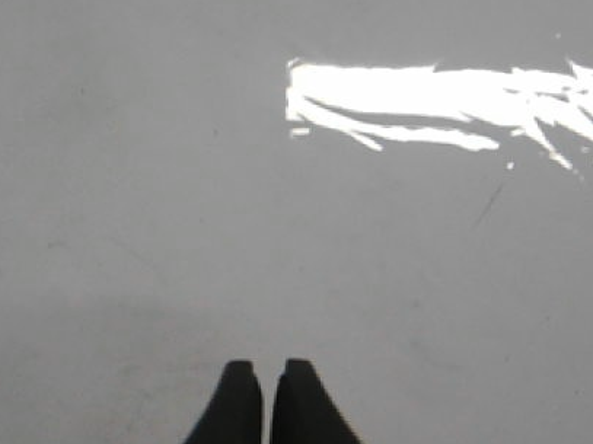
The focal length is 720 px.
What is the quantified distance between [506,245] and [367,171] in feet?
0.161

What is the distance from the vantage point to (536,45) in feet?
0.807

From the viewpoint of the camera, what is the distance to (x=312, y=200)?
0.748ft

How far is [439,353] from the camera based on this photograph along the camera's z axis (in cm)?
22.1

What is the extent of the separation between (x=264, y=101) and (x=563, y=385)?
0.416ft

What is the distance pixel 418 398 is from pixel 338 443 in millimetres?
136

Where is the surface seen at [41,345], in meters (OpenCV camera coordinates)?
(-0.076, 0.037, 0.214)

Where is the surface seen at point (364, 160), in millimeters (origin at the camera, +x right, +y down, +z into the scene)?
(22, -20, 232)

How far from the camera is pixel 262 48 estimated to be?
0.781 feet

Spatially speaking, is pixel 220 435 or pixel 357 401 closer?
pixel 220 435

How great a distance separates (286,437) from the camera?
3.66 inches

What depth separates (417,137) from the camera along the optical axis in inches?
9.26

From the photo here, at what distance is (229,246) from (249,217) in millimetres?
11

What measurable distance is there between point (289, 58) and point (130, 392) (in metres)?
0.118

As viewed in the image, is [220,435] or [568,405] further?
[568,405]

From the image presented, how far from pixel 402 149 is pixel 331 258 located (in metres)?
0.043

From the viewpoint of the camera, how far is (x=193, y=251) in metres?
0.222

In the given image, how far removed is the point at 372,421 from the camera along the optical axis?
0.709 ft

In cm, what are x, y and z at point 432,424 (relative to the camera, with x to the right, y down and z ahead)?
(4.0, 6.0, 21.6)

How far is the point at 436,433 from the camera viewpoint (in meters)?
0.216
